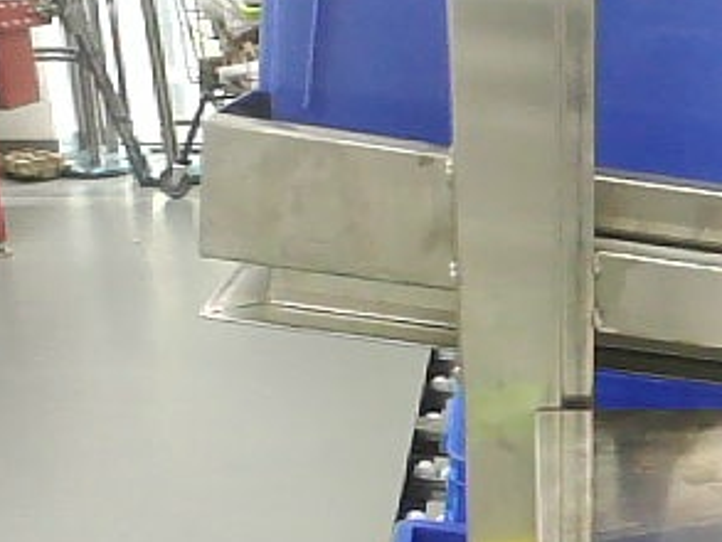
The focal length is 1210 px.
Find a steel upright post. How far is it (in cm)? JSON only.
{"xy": [523, 232], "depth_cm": 52.9}
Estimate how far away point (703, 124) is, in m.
0.65
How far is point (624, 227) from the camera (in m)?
0.57
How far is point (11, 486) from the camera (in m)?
2.46
